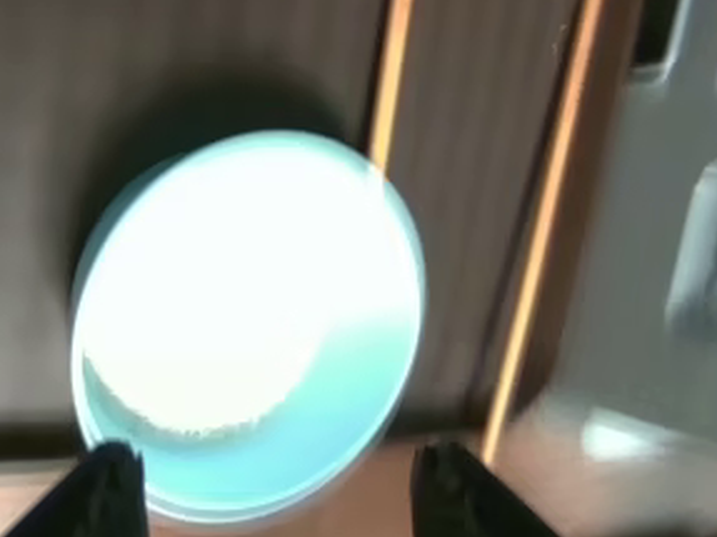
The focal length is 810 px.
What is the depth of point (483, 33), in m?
0.332
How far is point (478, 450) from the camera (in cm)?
37.0
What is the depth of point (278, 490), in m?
0.300
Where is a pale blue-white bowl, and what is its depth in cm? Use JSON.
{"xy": [228, 478], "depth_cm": 29.6}
